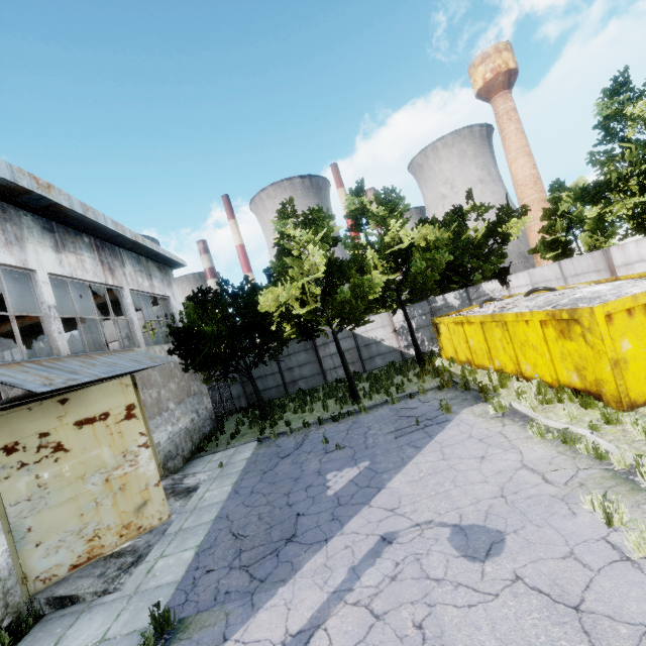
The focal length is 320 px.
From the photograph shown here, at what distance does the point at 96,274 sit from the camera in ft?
39.4

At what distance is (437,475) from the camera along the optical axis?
24.4 feet

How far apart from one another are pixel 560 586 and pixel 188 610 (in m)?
5.82

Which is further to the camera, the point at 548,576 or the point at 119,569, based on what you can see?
the point at 119,569

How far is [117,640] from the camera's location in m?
5.42

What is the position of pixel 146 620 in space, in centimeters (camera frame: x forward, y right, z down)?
(568, -310, 522)

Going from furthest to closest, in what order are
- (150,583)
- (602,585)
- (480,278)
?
(480,278)
(150,583)
(602,585)

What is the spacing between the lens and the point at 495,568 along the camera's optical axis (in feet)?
15.3

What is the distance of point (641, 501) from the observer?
5.05 metres

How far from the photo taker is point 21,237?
922cm

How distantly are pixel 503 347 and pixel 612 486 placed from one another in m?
7.30

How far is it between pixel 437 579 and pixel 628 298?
770cm

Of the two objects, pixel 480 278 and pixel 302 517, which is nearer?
pixel 302 517

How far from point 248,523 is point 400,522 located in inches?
149

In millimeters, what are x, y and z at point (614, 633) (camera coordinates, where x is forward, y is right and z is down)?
(3465, 3124, 3329)

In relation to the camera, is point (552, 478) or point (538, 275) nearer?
point (552, 478)

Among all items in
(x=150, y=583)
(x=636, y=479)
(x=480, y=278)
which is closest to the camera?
(x=636, y=479)

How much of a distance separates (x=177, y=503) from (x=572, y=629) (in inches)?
396

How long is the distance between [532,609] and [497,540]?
1.19 m

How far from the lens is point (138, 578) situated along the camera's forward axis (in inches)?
273

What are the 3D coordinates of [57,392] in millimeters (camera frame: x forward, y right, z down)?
(8781, -7231, 1880)

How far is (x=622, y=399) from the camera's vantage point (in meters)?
7.68

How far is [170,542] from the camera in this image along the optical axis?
8.04 meters
